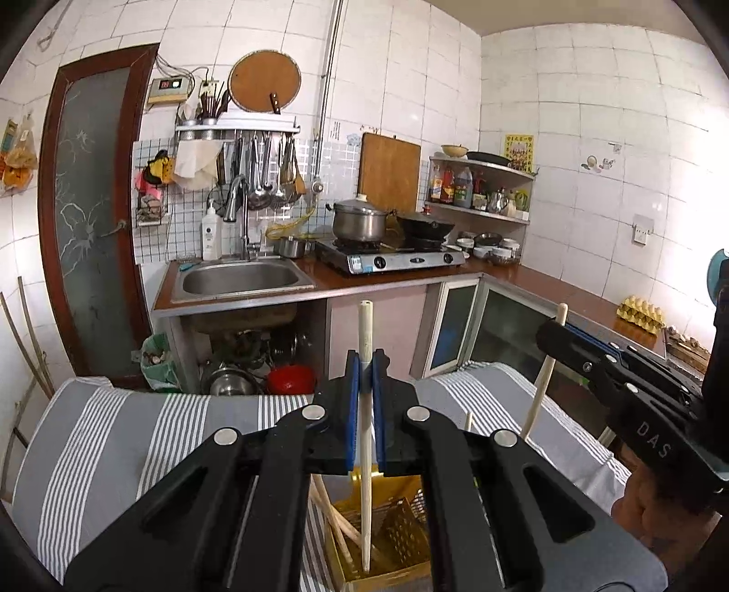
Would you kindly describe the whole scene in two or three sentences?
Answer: This is a kitchen with white tiled walls, a wooden-brown counter, and cookware, bottles and utensils kept on shelves and racks. In the foreground, black gripper jaws hold a pale wooden stick above a yellow basket, which stands on a grey and white striped cloth. Another black gripper holding a similar stick is visible on the right, near a person's hand.
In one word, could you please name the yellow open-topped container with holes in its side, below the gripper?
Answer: Basket
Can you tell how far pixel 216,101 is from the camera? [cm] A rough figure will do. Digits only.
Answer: 95
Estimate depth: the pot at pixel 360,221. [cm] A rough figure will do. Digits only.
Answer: 118
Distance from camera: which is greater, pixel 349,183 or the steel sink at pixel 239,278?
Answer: pixel 349,183
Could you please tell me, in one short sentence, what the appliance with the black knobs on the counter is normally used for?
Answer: It is normally used for cooking food over a flame.
